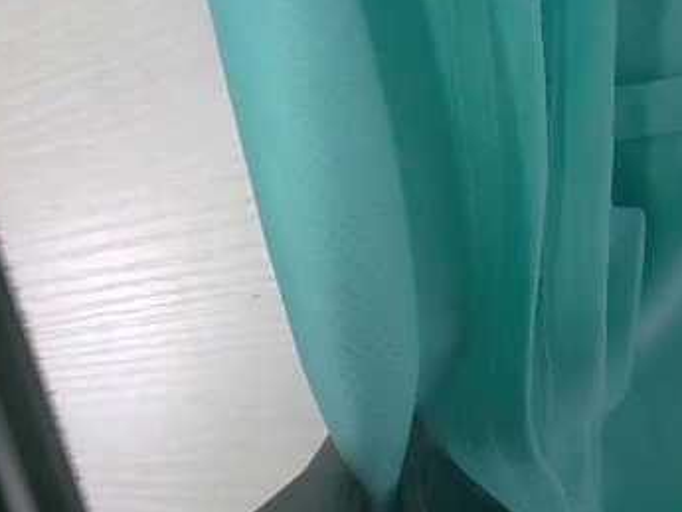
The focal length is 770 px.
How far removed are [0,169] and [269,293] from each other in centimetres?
8.0

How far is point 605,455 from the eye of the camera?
0.514 ft

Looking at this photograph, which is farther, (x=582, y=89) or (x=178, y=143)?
(x=178, y=143)

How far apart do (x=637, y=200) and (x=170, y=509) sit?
14.9 cm

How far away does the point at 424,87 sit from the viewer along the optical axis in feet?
0.436

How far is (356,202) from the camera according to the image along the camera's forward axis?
11.1cm

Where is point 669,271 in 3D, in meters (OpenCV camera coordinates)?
(0.065, 0.003, 0.148)

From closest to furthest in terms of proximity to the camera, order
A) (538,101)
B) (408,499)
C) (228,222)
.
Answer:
(408,499) → (538,101) → (228,222)

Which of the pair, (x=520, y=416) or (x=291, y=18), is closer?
(x=291, y=18)

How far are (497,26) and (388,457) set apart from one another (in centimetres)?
7.8

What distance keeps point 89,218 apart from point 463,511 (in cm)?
14.2

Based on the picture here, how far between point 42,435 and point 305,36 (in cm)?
16.3

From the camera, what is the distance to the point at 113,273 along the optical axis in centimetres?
20.2

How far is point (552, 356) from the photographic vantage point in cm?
14.7

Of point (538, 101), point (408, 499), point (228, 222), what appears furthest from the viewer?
point (228, 222)

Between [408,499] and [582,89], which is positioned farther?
[582,89]

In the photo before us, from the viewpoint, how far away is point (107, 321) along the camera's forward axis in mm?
206

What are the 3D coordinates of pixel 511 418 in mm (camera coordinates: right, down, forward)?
(33, 31, 145)

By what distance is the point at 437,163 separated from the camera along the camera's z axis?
0.136 meters

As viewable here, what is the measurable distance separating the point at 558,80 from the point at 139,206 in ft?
0.350

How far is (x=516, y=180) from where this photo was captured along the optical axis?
0.461ft

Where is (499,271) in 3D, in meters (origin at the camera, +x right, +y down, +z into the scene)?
(0.030, 0.003, 0.143)

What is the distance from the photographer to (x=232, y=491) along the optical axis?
0.204 m
